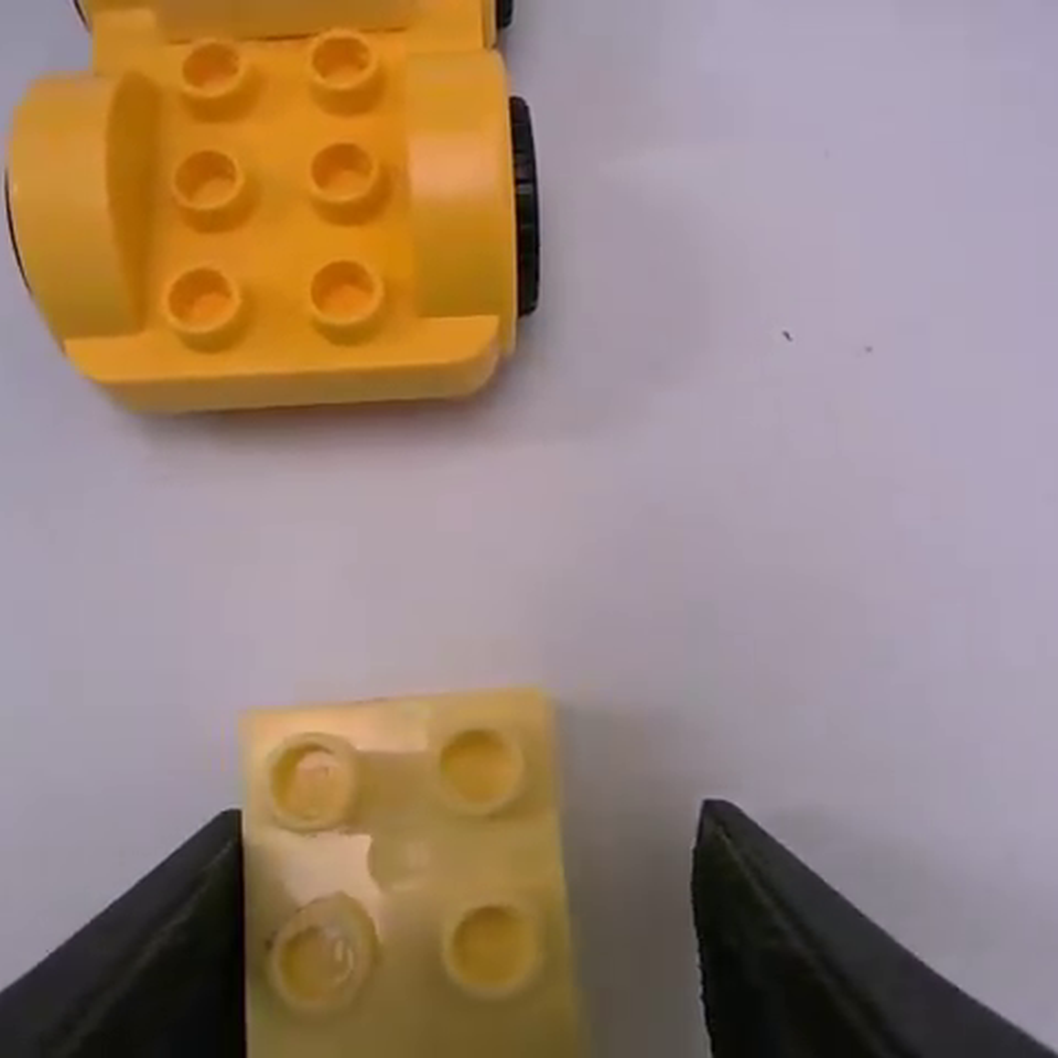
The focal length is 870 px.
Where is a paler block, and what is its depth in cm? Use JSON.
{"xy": [400, 825], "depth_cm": 8.5}
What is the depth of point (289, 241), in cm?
10.2
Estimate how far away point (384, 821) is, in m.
0.09
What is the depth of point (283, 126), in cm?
10.6
